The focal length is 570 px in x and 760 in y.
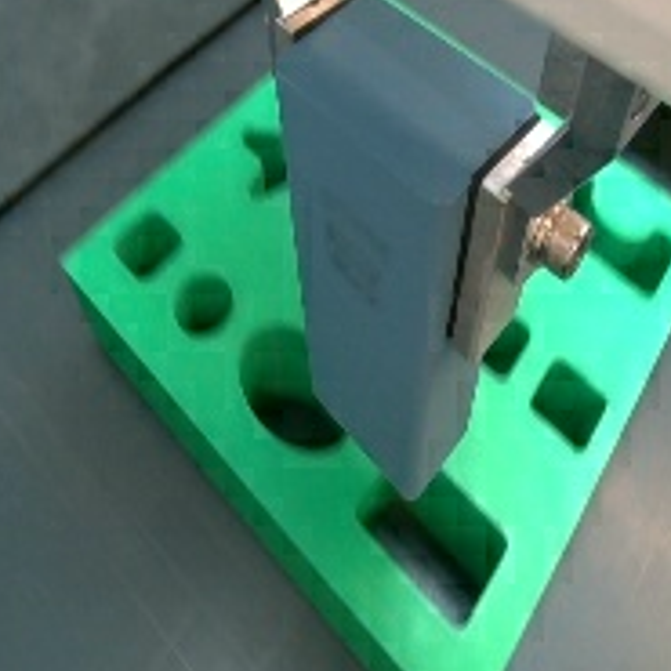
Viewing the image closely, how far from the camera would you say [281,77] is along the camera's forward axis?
0.409ft

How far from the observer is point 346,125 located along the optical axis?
0.380ft

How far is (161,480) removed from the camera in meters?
0.274

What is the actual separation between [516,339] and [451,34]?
0.764ft

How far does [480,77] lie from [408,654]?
0.147 m

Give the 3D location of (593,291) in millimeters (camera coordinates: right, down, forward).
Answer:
(122, -15, 263)

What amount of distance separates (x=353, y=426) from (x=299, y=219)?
0.060 m

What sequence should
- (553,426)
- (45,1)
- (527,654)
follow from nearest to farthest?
(527,654) → (553,426) → (45,1)

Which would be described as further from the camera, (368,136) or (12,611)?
(12,611)

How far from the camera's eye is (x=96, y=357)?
303 millimetres

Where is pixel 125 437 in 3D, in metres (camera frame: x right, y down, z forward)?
(-0.104, 0.038, 0.283)

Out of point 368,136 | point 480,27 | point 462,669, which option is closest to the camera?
point 368,136

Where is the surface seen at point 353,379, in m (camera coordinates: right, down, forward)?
(0.006, 0.010, 0.169)

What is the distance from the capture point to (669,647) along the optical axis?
0.241 m

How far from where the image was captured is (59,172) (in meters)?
0.359

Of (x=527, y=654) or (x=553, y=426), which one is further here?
(x=553, y=426)

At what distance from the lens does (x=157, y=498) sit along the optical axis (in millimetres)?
270

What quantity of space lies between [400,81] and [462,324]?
4.2cm

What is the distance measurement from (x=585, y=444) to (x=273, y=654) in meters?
0.151

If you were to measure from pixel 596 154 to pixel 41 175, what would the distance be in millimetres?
346

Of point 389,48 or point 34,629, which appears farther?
point 34,629

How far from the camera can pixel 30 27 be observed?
343 millimetres

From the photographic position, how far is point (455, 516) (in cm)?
23.5
